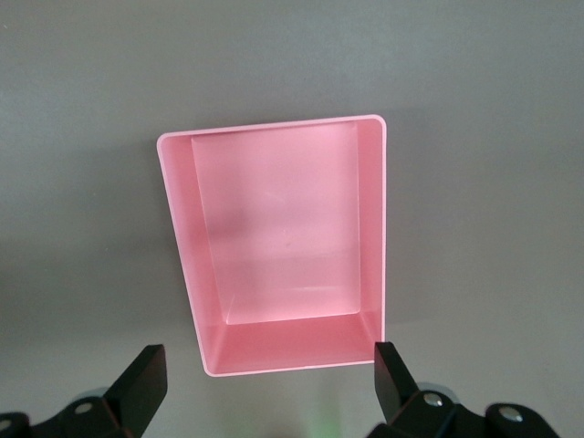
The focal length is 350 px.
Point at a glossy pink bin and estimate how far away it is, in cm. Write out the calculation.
Position in the image: (276, 203)
Endpoints: (270, 124), (292, 369)
Apparent size = sqrt((292 - 270)^2 + (369 - 124)^2) = 246 px
Physical size: about 32.6 cm
Depth = focal length * physical size / apparent size = 350 * 32.6 / 246 = 46.4 cm
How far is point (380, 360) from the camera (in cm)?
13.8
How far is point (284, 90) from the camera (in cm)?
44.1
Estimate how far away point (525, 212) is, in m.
0.51
